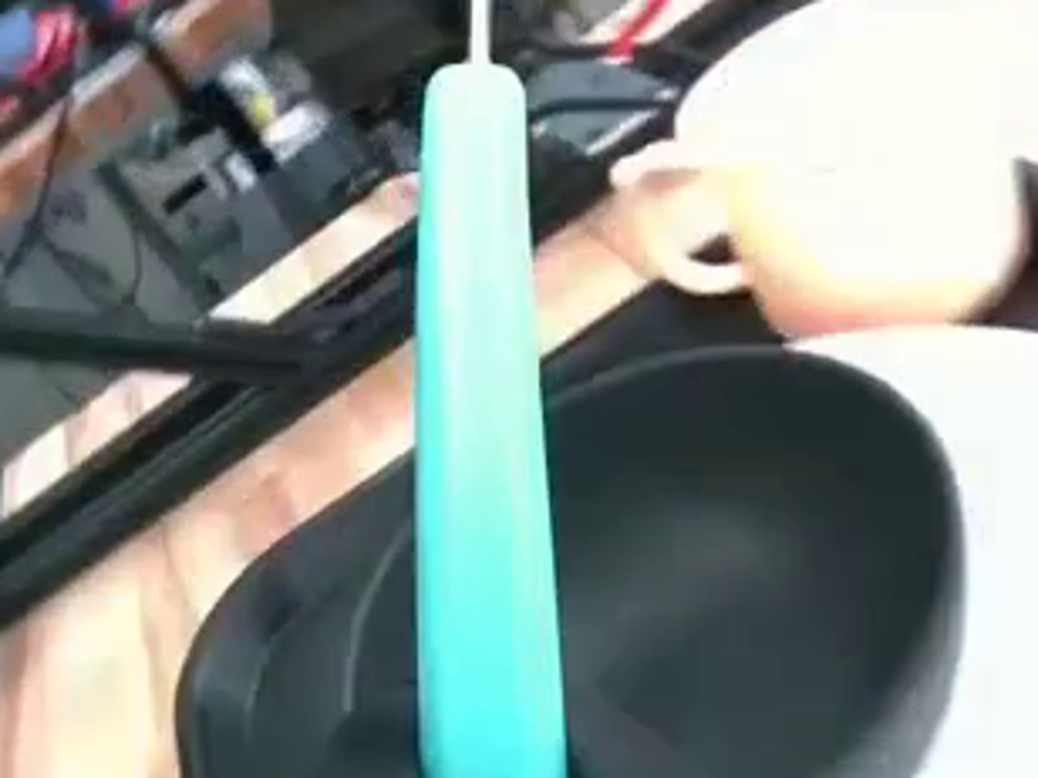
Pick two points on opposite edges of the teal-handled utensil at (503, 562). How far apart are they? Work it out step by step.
Actual span ~ 1.2 cm
Edge pixels: (415, 563), (553, 562)
Apparent span = sqrt((553 - 415)**2 + (563 - 562)**2) = 138 px
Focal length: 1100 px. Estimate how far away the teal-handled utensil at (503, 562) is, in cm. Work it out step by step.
Depth = focal length * actual span / apparent span = 1100 * 1.2 / 138 = 9.6 cm
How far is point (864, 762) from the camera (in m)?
0.196
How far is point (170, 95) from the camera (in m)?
1.395
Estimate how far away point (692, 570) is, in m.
0.299
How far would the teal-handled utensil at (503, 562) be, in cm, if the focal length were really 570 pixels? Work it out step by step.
Depth = focal length * actual span / apparent span = 570 * 1.2 / 138 = 5.0 cm
